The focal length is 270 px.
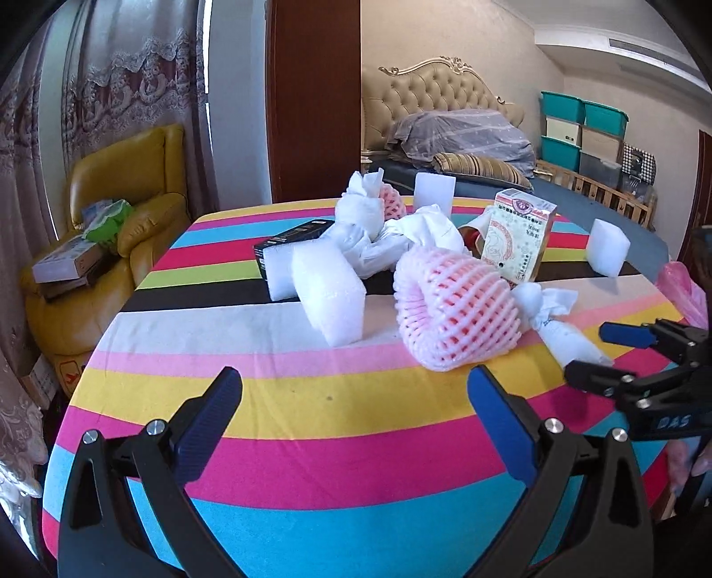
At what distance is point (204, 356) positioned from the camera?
0.20 meters

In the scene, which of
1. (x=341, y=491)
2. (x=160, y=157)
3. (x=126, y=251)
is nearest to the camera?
(x=341, y=491)

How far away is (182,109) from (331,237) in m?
1.76

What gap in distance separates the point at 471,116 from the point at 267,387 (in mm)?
2207

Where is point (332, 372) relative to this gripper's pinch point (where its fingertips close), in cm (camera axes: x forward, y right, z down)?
(5.9, -1.7, 2.2)

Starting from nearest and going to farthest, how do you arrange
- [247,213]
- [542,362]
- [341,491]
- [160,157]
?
[341,491] → [542,362] → [247,213] → [160,157]

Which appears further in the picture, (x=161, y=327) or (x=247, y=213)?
(x=247, y=213)

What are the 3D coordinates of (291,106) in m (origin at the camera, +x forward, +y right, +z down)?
(0.624, -0.181, -0.521)

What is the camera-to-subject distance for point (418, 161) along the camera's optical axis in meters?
1.58

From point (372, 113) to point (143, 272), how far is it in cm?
181.5

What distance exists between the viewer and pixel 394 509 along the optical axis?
0.11 meters

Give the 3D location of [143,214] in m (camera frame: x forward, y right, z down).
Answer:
(0.794, -0.821, -0.299)

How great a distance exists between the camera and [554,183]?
1.82m

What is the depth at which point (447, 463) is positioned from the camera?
13.0 centimetres

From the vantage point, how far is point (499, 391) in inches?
3.34

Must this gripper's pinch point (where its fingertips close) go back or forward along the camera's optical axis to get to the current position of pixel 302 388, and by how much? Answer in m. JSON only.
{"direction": "forward", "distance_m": 0.047}

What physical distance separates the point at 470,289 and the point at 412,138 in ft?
5.78

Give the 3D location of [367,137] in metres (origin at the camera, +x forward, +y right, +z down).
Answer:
(1.855, 0.085, -1.182)

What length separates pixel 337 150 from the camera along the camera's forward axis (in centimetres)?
75.2

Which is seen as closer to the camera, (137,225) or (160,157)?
(137,225)

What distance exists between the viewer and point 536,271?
8.98 inches

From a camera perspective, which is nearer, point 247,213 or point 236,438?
point 236,438

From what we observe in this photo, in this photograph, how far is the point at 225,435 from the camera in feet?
0.47

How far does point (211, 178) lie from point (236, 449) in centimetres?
173.5

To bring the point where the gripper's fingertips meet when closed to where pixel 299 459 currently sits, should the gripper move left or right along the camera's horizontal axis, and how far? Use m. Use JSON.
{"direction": "left", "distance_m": 0.032}

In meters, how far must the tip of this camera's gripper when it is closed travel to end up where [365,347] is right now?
0.08

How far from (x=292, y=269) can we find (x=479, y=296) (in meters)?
0.15
